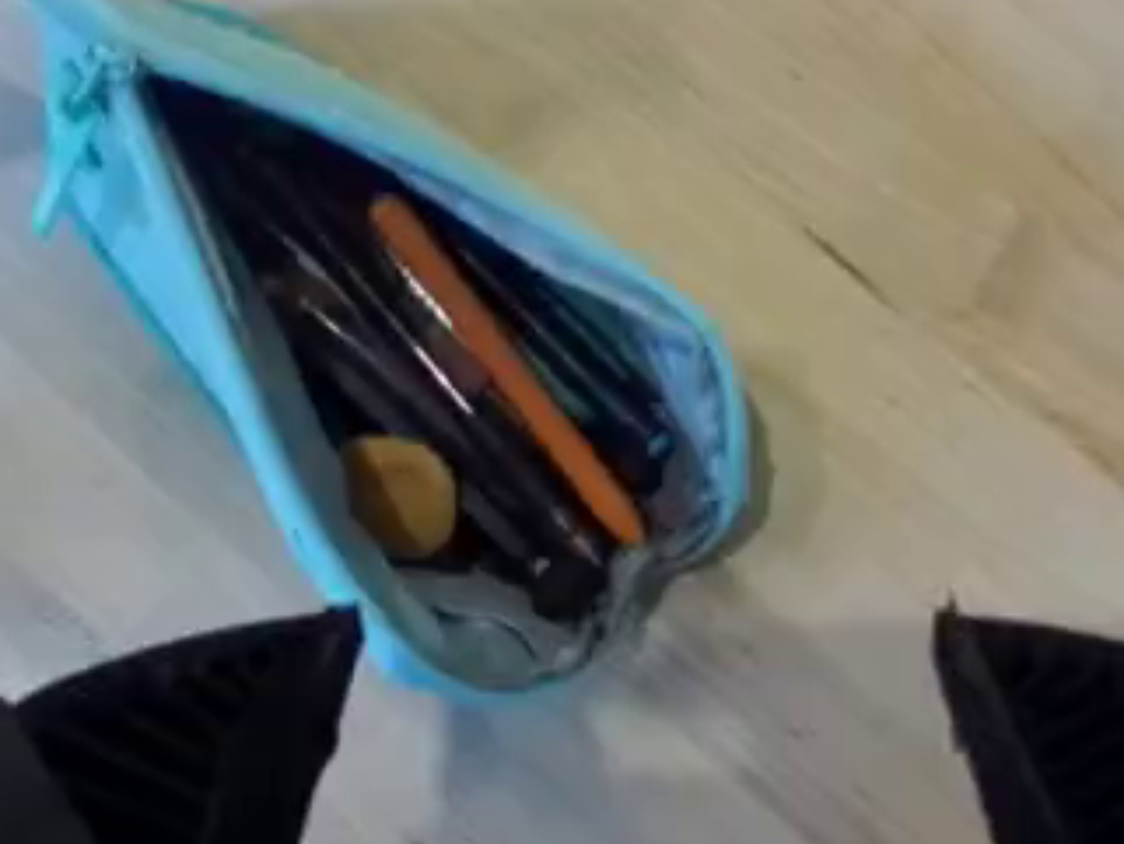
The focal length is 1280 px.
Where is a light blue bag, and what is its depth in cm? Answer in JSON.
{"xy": [460, 642], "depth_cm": 30.8}
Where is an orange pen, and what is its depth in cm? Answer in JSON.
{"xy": [404, 232], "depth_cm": 33.6}
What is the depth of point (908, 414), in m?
0.37
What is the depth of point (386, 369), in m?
0.34
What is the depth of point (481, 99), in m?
0.39
